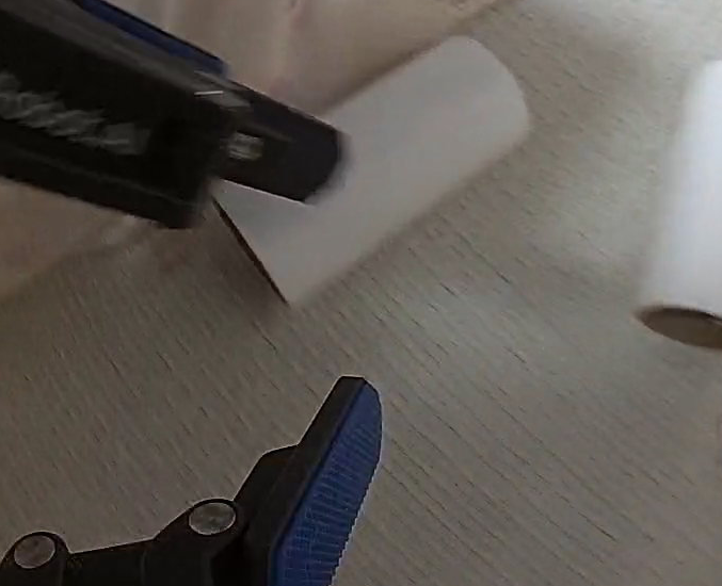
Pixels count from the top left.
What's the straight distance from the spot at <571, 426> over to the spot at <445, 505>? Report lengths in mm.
46 mm

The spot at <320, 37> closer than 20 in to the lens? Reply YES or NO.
YES

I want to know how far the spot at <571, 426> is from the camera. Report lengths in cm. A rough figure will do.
19 cm

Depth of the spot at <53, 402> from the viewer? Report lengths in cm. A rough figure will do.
21 cm

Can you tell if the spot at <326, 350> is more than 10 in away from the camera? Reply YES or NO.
NO

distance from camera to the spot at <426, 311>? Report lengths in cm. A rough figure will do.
21 cm

